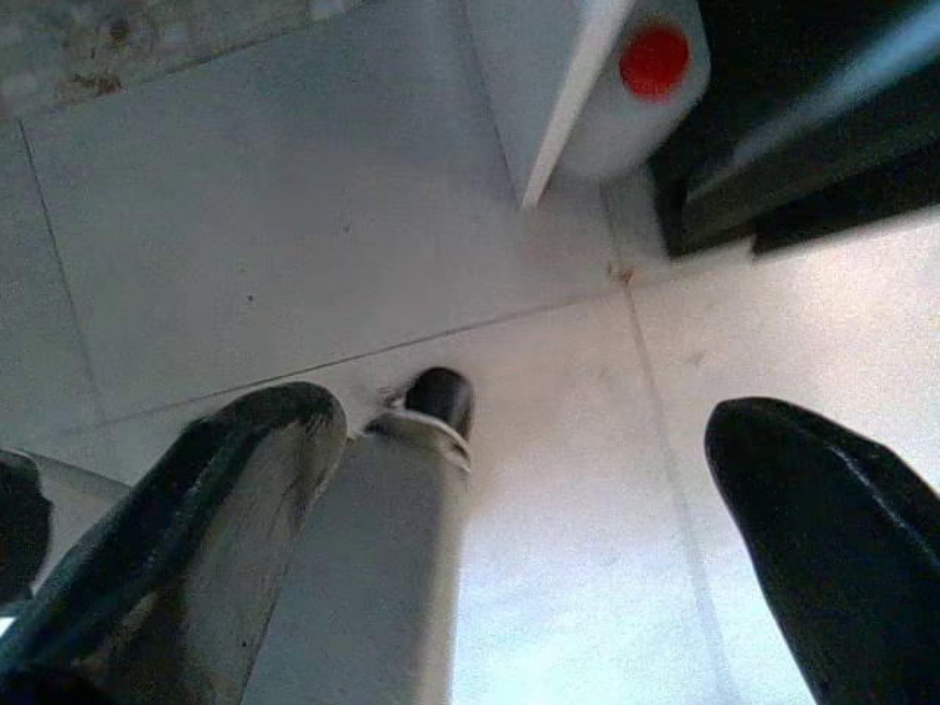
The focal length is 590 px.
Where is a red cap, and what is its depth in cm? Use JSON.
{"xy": [645, 72], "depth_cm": 41.2}
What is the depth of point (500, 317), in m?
0.643
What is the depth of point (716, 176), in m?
0.447
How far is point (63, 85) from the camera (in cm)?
65.2
